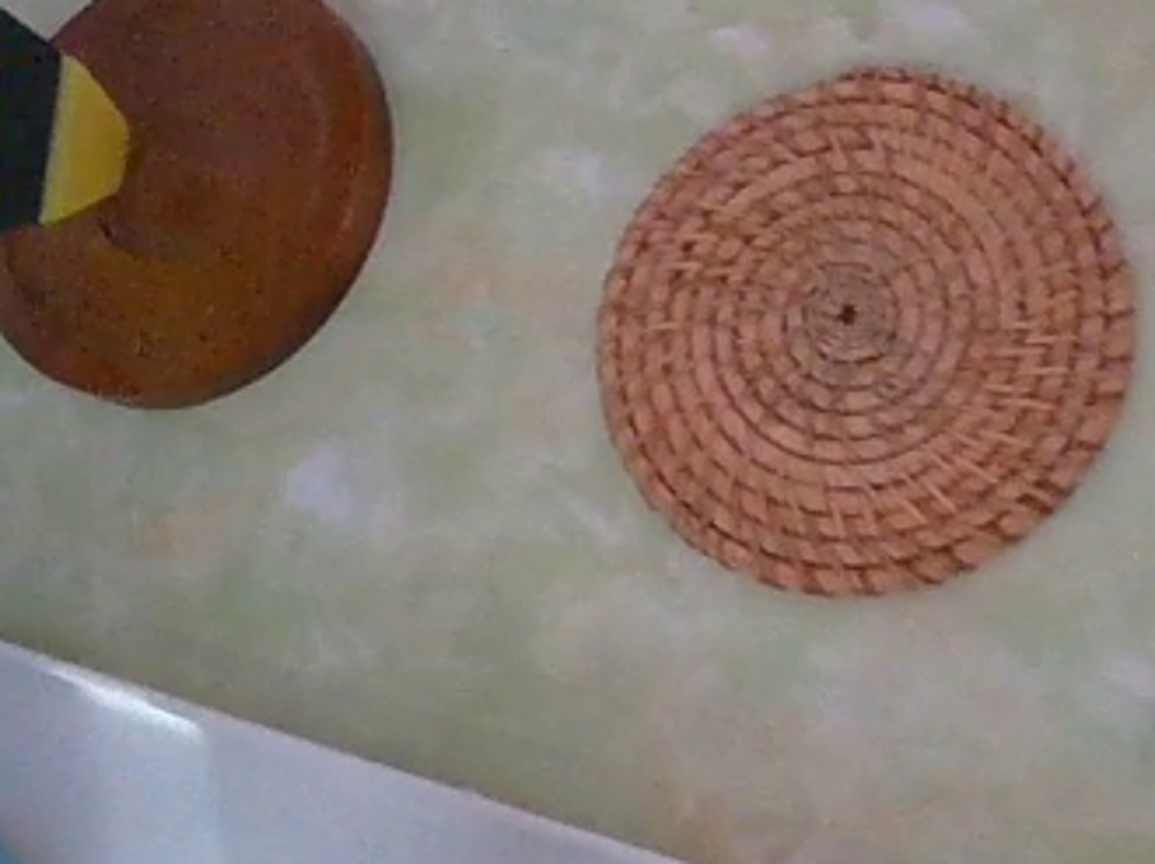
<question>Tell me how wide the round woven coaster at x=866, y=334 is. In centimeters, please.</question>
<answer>11 cm</answer>
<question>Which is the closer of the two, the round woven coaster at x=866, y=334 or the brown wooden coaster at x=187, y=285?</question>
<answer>the round woven coaster</answer>
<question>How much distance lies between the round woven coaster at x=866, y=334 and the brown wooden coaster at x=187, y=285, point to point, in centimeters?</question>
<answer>16 cm</answer>
